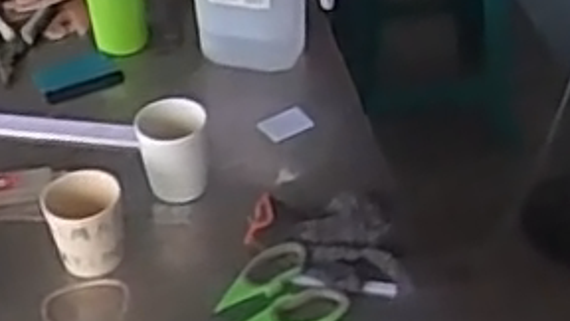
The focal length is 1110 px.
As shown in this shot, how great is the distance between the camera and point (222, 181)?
50.05 inches

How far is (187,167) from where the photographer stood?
1176mm

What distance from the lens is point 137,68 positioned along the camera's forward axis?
1398mm

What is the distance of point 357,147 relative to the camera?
50.91 inches

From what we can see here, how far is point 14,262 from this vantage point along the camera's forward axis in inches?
46.52

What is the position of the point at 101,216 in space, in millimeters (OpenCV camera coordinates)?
(-175, 54, 1079)

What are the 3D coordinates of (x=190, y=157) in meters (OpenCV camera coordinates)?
(-0.099, -0.004, 1.180)

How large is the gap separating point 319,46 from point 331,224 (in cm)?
34.5

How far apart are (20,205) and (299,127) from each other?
0.328 metres

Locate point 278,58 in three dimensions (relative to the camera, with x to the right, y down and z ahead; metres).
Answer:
(-0.008, -0.125, 1.361)

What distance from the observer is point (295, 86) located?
1359mm

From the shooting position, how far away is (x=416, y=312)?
105.2cm

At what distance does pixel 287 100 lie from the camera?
1.339 m

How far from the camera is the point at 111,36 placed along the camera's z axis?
1416 millimetres

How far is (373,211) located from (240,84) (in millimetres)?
293
